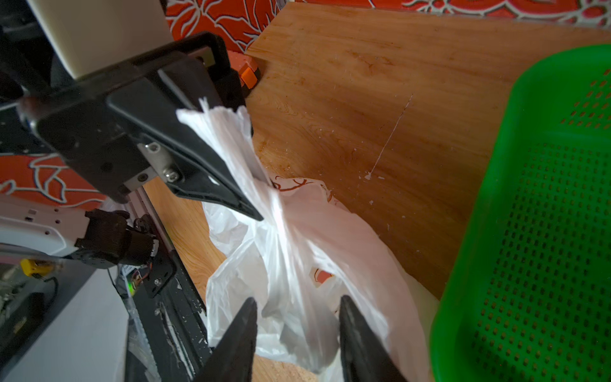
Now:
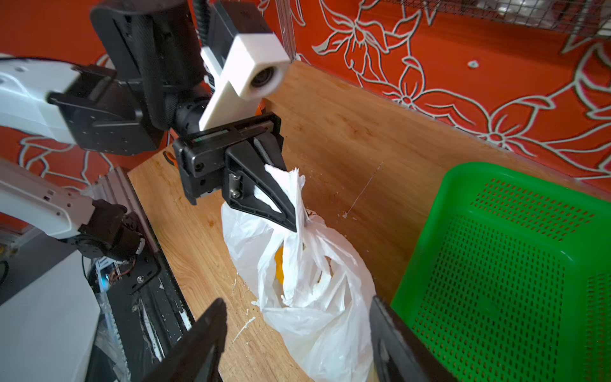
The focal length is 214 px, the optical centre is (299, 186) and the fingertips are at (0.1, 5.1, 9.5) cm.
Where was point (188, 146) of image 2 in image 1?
[33, 107]
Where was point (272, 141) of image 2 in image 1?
[197, 70]
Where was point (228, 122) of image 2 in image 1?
[122, 58]
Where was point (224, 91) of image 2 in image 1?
out of view
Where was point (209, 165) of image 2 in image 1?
[87, 135]
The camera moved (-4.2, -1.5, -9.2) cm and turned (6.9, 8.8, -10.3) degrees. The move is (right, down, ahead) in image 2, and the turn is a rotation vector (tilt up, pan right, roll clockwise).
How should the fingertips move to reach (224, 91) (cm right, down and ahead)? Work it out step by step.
Same point in image 1: out of view, so can't triangulate
Estimated depth ≈ 15.4 cm
Right of the camera ≈ -5.4 cm
Down from the camera ≈ -6.4 cm
Offset = (right, down, depth) − fingertips = (-5.4, -6.4, 15.4) − (0.1, 5.1, 9.5) = (-5.5, -11.5, 5.9) cm
Would the fingertips close on that exact spot? no
